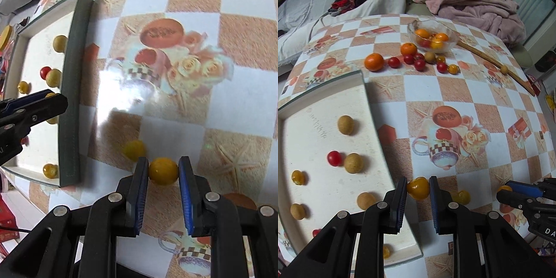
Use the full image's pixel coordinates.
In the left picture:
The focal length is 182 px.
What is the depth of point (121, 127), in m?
0.20
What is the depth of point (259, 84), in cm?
15.2
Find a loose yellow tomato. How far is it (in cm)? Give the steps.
Location: (134, 150)
Edge pixels: (125, 156), (144, 144)
Size in pixels = sqrt((144 - 125)^2 + (156 - 144)^2) = 22 px
True size: about 2.2 cm
Depth = focal length * true size / size in pixels = 182 * 2.2 / 22 = 18.2 cm
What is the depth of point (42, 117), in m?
0.13
